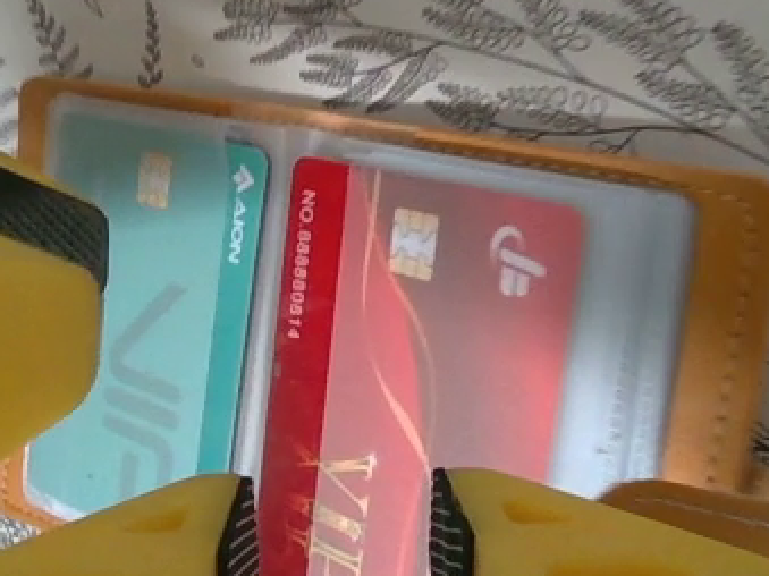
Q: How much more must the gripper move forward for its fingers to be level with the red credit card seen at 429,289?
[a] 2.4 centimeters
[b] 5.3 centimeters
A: b
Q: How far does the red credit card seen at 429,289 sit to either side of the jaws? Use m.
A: right by 0.015 meters
